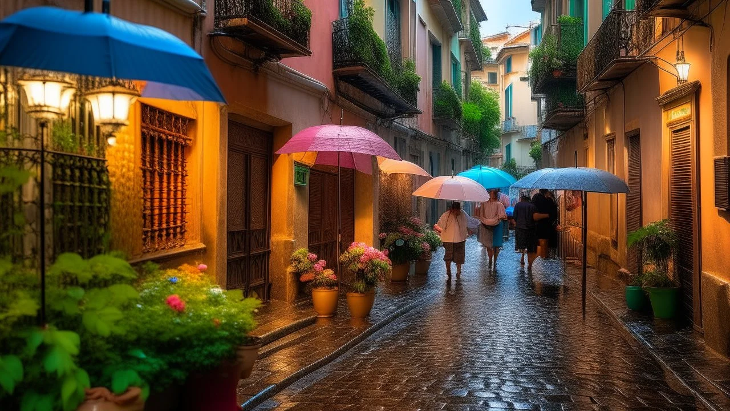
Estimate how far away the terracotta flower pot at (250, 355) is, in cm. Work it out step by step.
Edges: (255, 335), (240, 379)
Real size ≈ 29.5 cm
Size in the image = √((255 − 240)² + (379 − 335)²) = 46 px
Focal length ≈ 680 px
Distance = focal length × real size / size in the image = 680 × 29.5 / 46 = 436.1 cm
